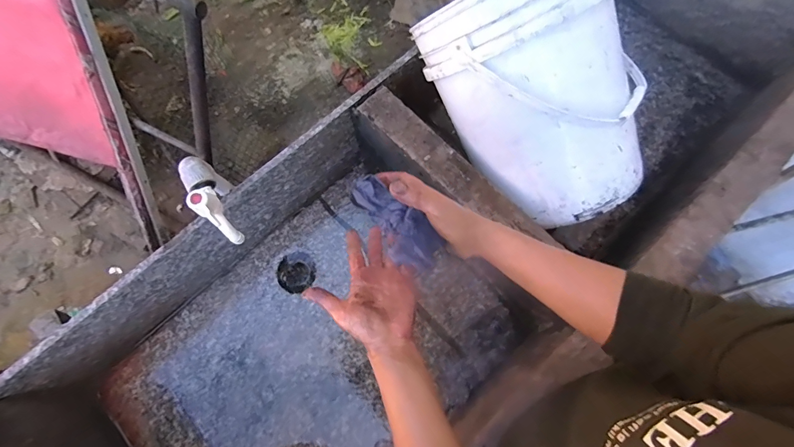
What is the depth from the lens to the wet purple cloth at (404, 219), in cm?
40.4
